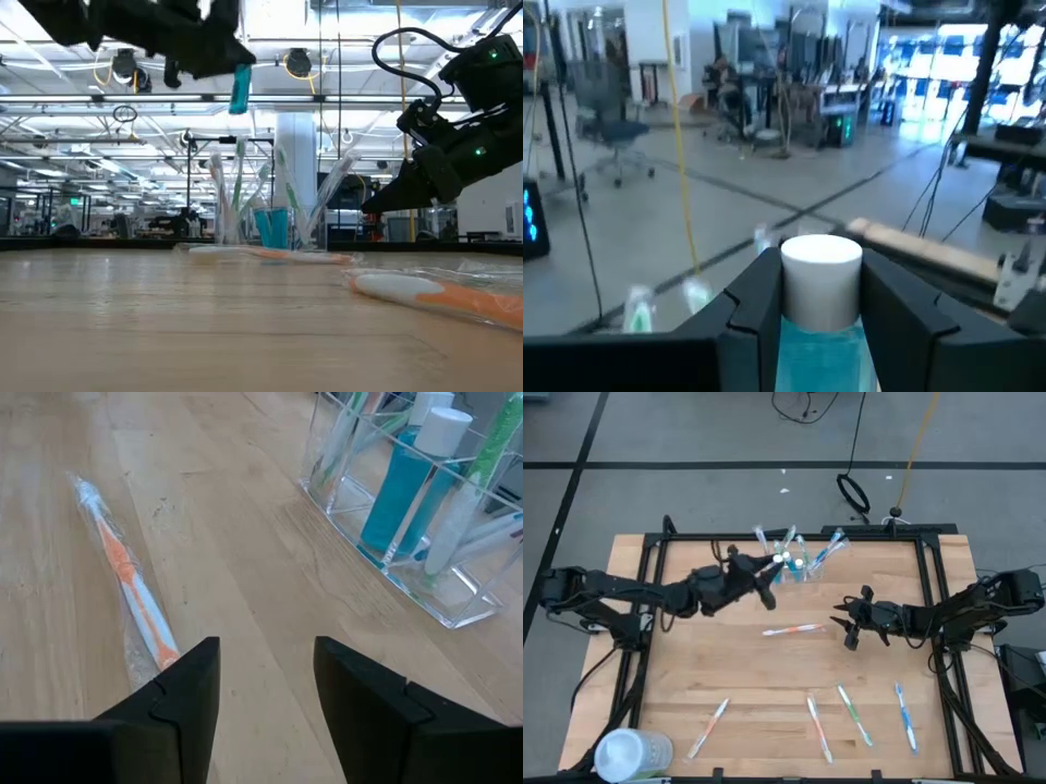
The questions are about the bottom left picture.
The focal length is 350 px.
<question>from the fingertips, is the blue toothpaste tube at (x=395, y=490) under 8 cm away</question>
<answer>No</answer>
